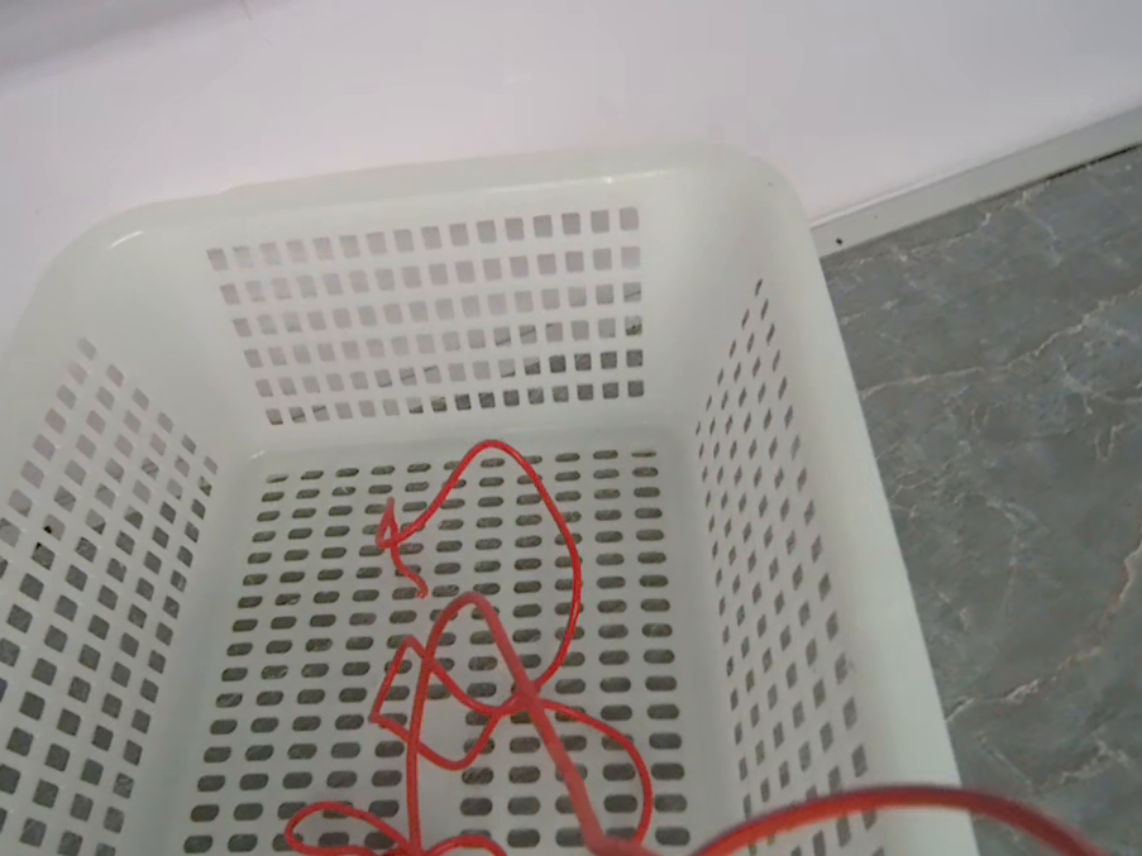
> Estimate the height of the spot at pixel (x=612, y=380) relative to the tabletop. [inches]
1 inch
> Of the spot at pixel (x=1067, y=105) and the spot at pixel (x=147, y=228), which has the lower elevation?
the spot at pixel (x=1067, y=105)
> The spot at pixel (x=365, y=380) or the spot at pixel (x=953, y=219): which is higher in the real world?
the spot at pixel (x=365, y=380)
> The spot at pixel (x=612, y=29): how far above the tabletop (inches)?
4 inches
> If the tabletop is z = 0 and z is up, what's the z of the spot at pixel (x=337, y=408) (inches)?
1 inch
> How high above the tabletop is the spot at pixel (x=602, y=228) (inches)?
3 inches
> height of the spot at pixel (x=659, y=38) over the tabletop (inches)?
4 inches
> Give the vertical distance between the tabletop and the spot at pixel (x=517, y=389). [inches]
1 inch
